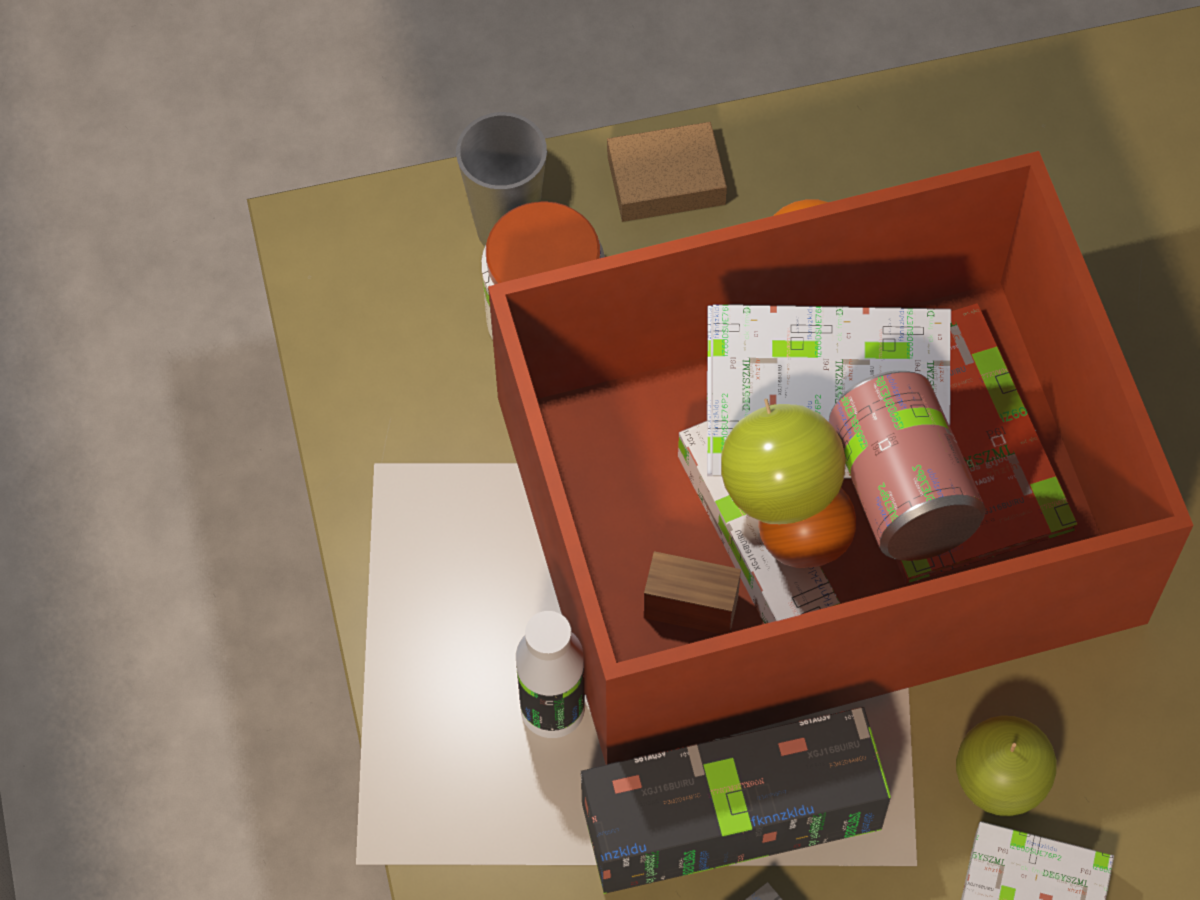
Based on this photo, what's the distance between the point at (1189,475) and the bottle at (550,676)? Use metres. Return JSON. -> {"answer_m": 0.52}
Based on this photo, what's the distance between the point at (830,725) and the block at (691,593)? Use metres. Return JSON. -> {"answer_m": 0.14}
Based on this photo, what's the distance between the point at (1024,897) and the box at (734,799)? Use metres. Return JSON. -> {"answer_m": 0.21}
Based on this photo, what's the distance between the point at (657,98) and the point at (506,410)? Use metres. Return JSON. -> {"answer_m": 0.98}
Based on this photo, what's the distance between the point at (85,408) and the point at (1010,312)? Use metres. Return JSON. -> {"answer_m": 1.07}
